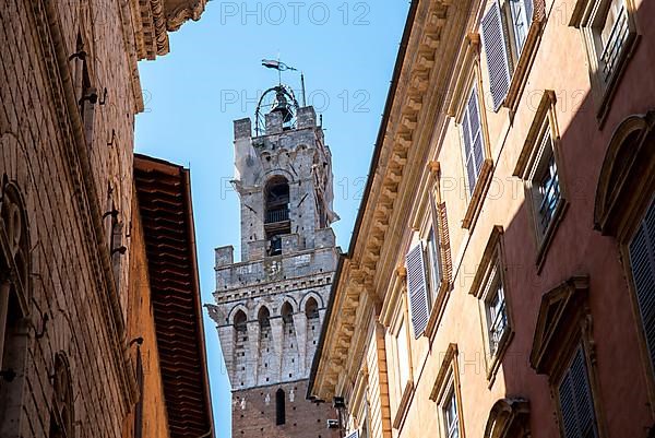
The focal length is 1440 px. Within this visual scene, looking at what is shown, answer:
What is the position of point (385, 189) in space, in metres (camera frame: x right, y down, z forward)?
(0.90, -0.45, 22.25)

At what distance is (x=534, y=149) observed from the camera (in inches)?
607

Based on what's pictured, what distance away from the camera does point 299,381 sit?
2960 inches

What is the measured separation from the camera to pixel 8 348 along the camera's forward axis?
11.5 meters

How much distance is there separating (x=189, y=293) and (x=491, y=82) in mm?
9683

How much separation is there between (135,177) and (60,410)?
9.65 metres

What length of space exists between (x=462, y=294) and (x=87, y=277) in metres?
5.38

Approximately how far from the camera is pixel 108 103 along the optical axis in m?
18.1

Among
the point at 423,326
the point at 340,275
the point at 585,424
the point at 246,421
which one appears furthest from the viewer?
the point at 246,421

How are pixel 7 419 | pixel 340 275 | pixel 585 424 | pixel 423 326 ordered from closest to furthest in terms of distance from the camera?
pixel 7 419 → pixel 585 424 → pixel 423 326 → pixel 340 275

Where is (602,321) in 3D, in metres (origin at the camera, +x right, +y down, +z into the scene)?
(2.43, 0.91, 12.74)

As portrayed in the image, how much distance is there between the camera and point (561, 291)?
13594mm

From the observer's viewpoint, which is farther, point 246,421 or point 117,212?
point 246,421

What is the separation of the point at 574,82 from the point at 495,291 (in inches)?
146

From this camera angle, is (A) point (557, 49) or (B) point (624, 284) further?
(A) point (557, 49)

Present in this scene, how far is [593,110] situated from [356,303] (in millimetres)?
12034

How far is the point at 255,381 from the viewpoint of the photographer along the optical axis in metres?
75.8

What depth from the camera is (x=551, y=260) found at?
1452cm

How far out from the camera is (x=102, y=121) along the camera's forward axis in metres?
17.2

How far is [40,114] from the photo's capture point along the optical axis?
12.4m

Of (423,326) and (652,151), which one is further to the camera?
(423,326)

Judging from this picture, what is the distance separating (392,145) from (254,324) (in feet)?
185

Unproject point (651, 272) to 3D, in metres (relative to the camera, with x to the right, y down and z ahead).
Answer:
(2.59, 0.43, 11.52)
